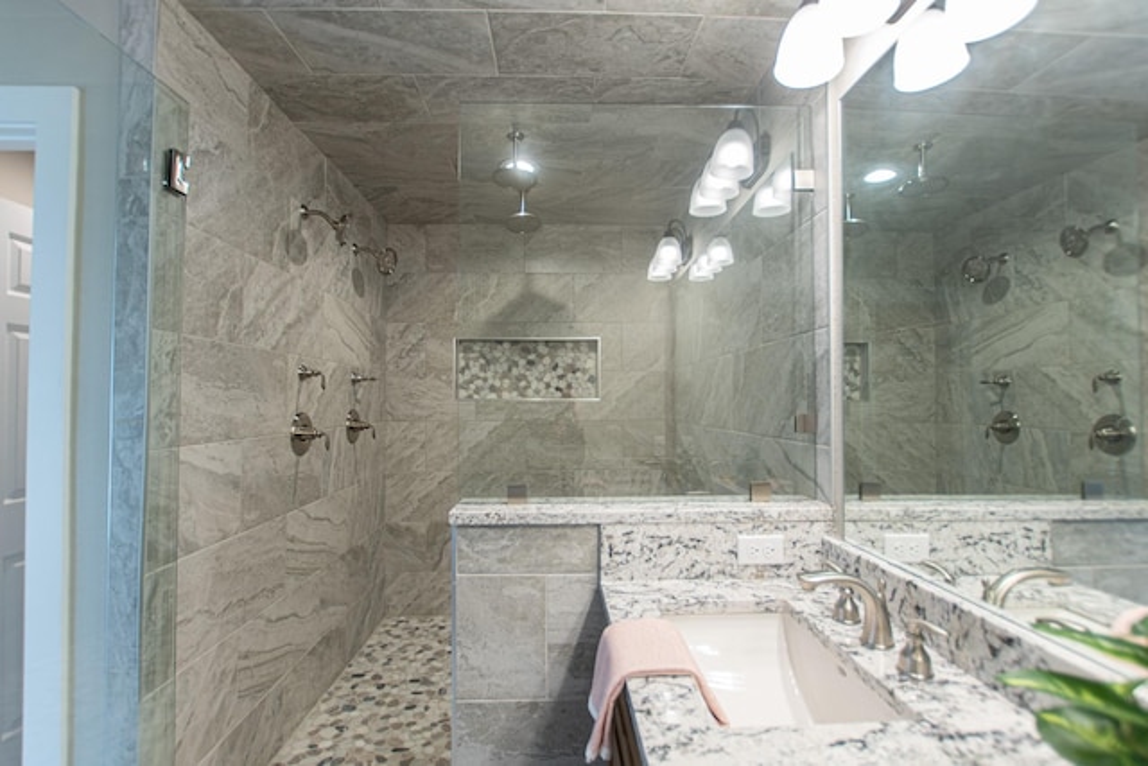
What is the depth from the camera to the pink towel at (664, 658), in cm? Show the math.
Edge pixels: (608, 625), (608, 759)
True span across the line of sight: about 26.3 cm
Span in pixels = 759 - 625 = 134 px
Focal length: about 520 px
Depth = focal length * true span / span in pixels = 520 * 26.3 / 134 = 102.1 cm
